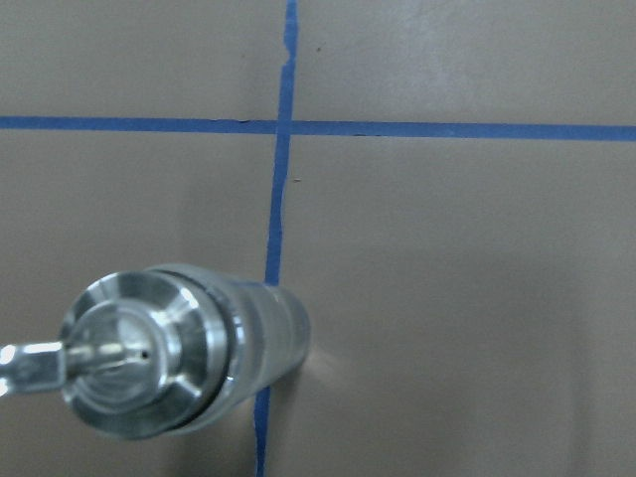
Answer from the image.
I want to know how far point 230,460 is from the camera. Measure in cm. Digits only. 29.6
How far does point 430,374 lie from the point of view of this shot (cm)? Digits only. 29.0
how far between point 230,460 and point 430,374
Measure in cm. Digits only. 14.0
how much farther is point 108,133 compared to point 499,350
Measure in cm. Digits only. 4.8
